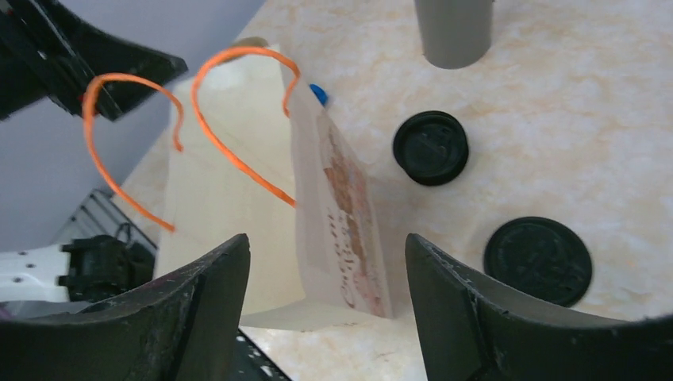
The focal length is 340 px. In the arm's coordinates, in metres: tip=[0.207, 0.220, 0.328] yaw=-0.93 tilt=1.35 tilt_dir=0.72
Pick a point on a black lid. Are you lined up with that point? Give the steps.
Black lid: at (431, 151)
Spot straight below the gripper: (420, 321)
Error right in the picture: about 0.043 m
Error up in the picture: about 0.201 m
Picture right, in the arm's axes = (cos(yaw), sin(yaw)) = (cos(-0.93), sin(-0.93)) = (0.598, -0.802)
Picture up, in the arm's axes = (-sin(yaw), cos(yaw)) = (0.802, 0.598)
Move = error right * picture right + error up * picture up = 0.043 * (0.598, -0.802) + 0.201 * (0.802, 0.598) = (0.187, 0.086) m
New position = tip + move = (0.207, 0.220) + (0.187, 0.086) = (0.394, 0.306) m
Length of the move = sqrt(0.187^2 + 0.086^2) = 0.206 m
Lined up (within 0.02 m)? 0.206 >= 0.02, so no
